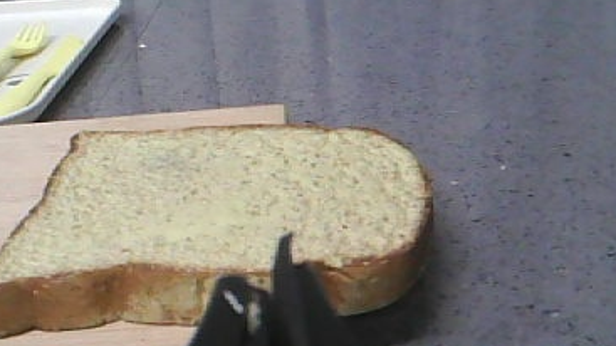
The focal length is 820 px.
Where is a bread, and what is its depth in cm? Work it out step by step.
Location: (215, 214)
Opposite edges: (9, 237), (431, 209)
Size in the image = √((431 − 9)² + (237 − 209)²) = 423 px
Actual size ≈ 14.0 cm
Depth = focal length × actual size ÷ size in the image = 820 × 14.0 ÷ 423 = 27.1 cm
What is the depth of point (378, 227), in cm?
26.1
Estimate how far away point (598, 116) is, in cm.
40.4
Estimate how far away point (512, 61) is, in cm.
49.1
